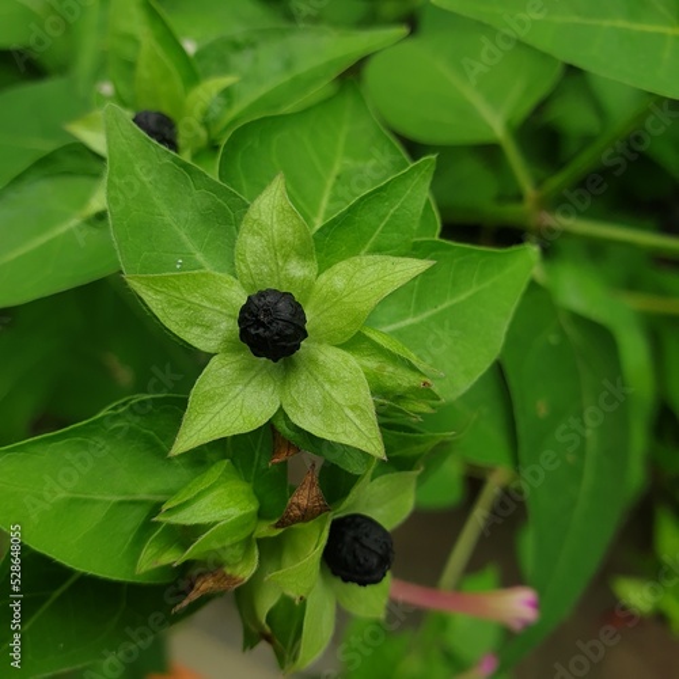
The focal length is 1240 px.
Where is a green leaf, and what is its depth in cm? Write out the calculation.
Position in the image: (565, 451)
Opposite edges: (546, 294), (565, 614)
Size in the image = √((565 - 546)² + (614 - 294)²) = 321 px
Actual size ≈ 5.0 cm
Distance from the camera = focal length × actual size / size in the image = 1240 × 5.0 / 321 = 19.3 cm
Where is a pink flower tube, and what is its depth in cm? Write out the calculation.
Position in the image: (474, 603)
Opposite edges: (390, 592), (538, 611)
Size in the image = √((538 - 390)² + (611 - 592)²) = 149 px
Actual size ≈ 1.9 cm
Distance from the camera = focal length × actual size / size in the image = 1240 × 1.9 / 149 = 15.8 cm
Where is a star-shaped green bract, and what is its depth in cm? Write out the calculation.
Position in the image: (302, 374)
Opposite edges: (269, 186), (294, 423)
Size in the image = √((294 - 269)² + (423 - 186)²) = 238 px
Actual size ≈ 2.5 cm
Distance from the camera = focal length × actual size / size in the image = 1240 × 2.5 / 238 = 13.0 cm
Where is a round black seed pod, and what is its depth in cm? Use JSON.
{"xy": [359, 549], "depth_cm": 13.3}
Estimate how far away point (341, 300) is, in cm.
12.8
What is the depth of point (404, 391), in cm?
12.7
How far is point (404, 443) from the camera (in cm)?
13.7
